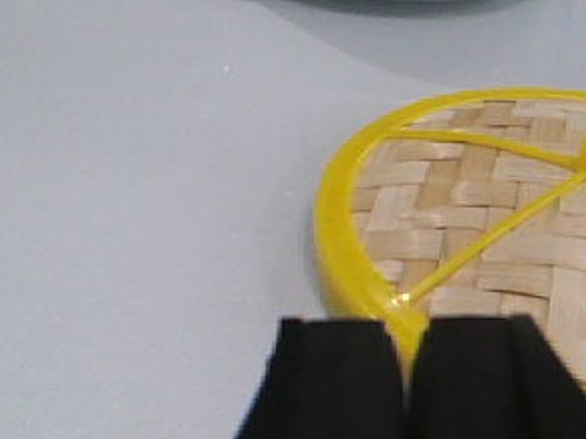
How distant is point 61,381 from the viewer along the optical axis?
0.347m

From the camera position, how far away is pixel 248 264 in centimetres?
39.8

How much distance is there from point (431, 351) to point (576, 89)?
45.1 cm

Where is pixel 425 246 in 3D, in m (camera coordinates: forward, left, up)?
(0.367, -0.049, -0.010)

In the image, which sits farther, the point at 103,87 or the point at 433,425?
the point at 103,87

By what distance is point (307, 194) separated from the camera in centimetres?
43.9

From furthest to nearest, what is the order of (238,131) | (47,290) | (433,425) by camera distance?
(238,131)
(47,290)
(433,425)

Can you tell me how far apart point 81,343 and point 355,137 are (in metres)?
0.149

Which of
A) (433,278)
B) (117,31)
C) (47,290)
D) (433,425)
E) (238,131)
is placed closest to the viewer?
(433,425)

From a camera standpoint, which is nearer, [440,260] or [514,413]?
[514,413]

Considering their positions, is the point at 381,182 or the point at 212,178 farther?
the point at 212,178

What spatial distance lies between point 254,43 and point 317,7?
6.5 centimetres

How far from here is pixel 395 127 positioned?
1.465 ft

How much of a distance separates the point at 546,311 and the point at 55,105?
0.269m

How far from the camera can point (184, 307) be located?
377 mm

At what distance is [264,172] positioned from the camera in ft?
1.481

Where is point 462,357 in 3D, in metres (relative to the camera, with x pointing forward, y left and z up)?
(0.105, -0.018, -0.014)

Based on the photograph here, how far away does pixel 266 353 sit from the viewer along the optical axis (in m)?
0.358

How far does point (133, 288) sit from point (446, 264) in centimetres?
11.8

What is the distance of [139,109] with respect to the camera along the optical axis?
49.4cm

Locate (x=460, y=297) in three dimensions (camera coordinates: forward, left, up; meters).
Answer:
(0.347, -0.058, -0.027)

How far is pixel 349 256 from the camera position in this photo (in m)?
0.371

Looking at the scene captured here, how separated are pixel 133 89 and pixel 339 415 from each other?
1.409ft
